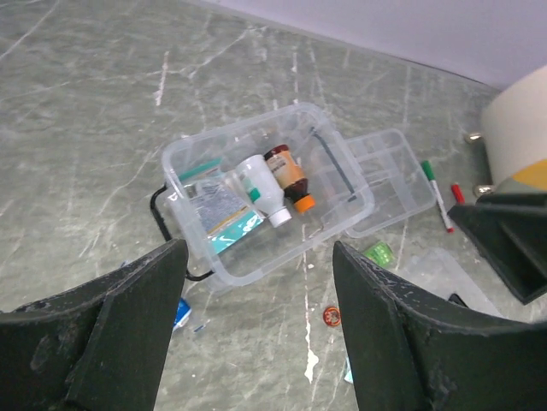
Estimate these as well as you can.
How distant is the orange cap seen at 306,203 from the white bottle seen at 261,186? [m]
about 0.072 m
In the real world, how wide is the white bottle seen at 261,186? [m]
about 0.042 m
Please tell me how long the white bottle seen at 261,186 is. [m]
about 0.100 m
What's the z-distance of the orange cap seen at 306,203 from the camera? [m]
about 0.481 m
